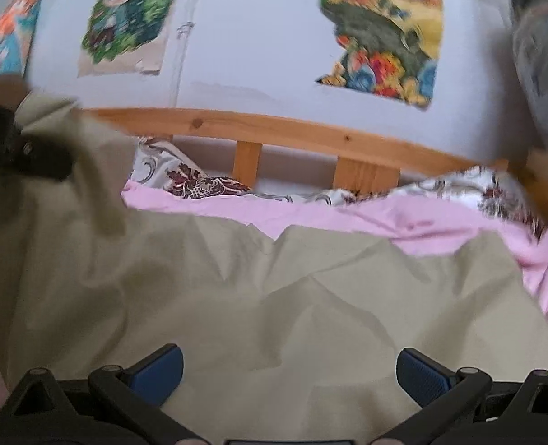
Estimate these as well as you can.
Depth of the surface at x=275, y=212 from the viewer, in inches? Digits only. 20.2
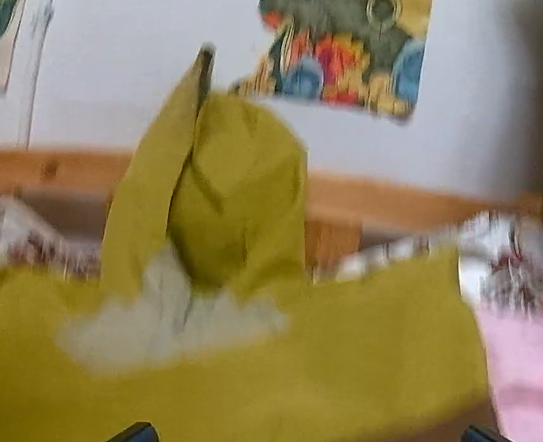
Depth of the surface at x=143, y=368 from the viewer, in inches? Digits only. 12.7
